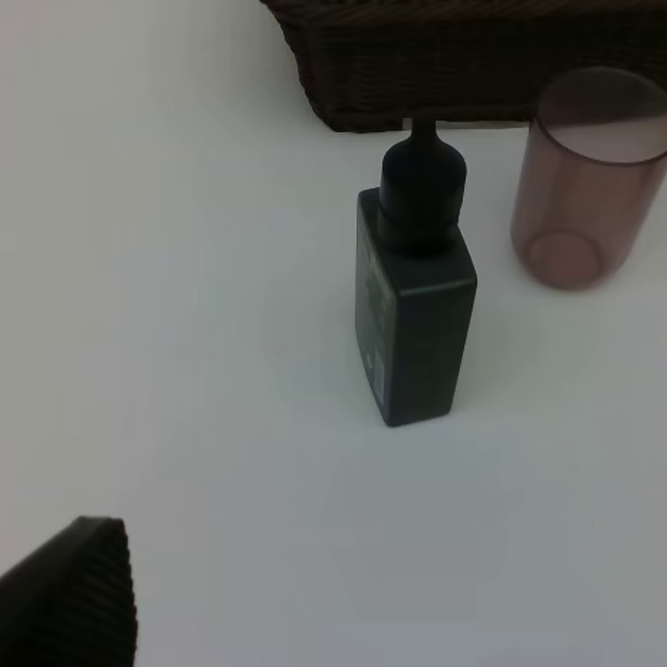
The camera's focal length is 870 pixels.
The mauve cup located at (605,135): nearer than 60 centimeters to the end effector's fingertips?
Yes

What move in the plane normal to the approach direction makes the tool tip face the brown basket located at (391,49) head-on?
The offset is 0.1 centimeters to the left and 2.9 centimeters up.

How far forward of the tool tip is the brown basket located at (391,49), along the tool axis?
38.4 centimeters or so.

